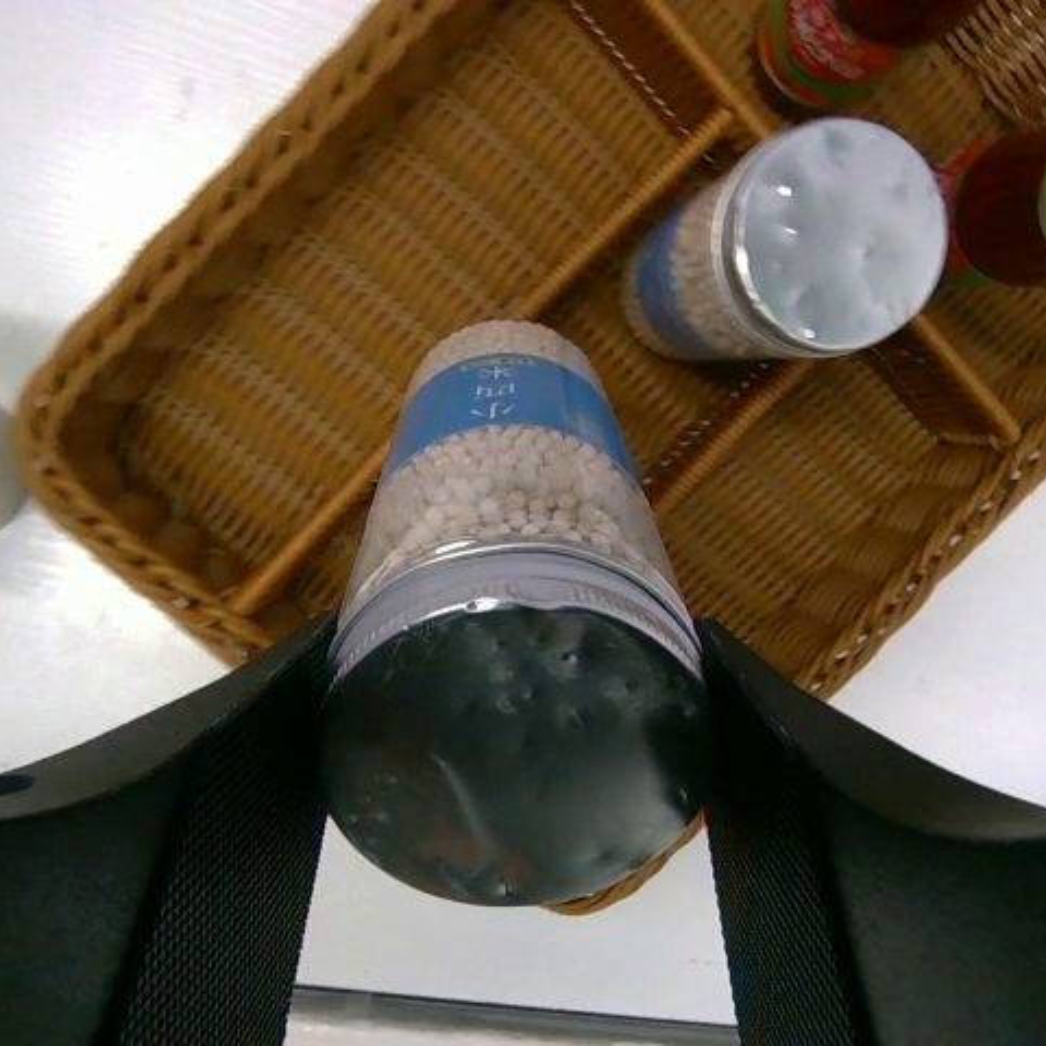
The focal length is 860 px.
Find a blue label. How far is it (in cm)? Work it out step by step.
Position in the image: (665, 314)
Edges: (658, 227), (687, 353)
Size in the image = sqrt((687 - 658)^2 + (353 - 227)^2) = 129 px
Actual size: about 4.2 cm
Distance = focal length * actual size / size in the image = 860 * 4.2 / 129 = 28.0 cm
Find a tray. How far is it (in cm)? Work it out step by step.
Position in the image: (471, 164)
Edges: (311, 76), (894, 626)
Size in the image = sqrt((894 - 311)^2 + (626 - 76)^2) = 801 px
Actual size: about 28.7 cm
Distance = focal length * actual size / size in the image = 860 * 28.7 / 801 = 30.8 cm
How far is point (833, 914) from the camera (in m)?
0.07
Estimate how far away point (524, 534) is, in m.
0.12
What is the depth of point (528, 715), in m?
0.11
